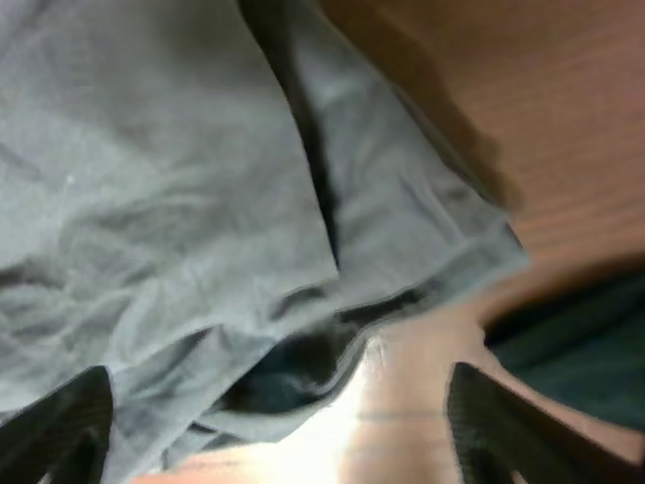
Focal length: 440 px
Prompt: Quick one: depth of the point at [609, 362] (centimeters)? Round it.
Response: about 20 cm

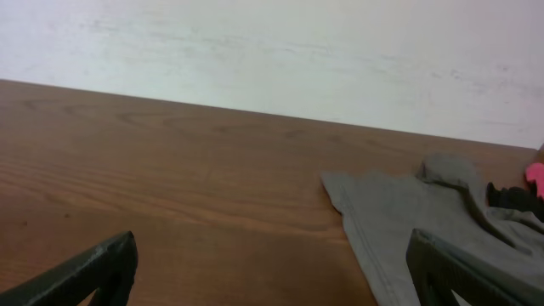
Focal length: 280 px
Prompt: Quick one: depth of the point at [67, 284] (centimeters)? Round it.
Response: about 6 cm

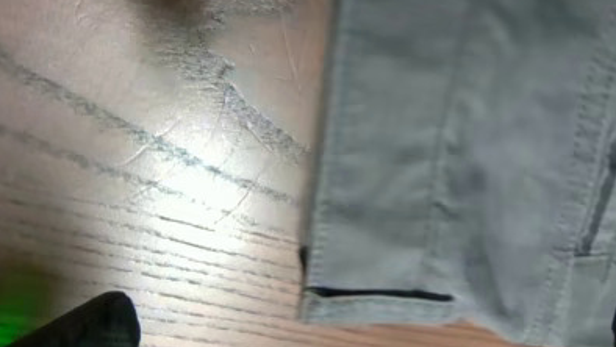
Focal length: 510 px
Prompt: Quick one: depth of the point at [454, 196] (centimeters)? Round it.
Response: about 19 cm

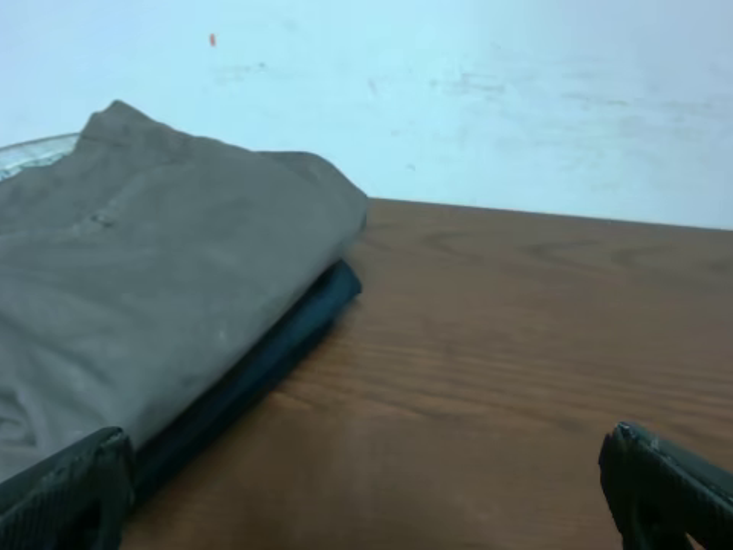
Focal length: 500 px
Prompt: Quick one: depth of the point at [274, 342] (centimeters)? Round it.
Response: about 28 cm

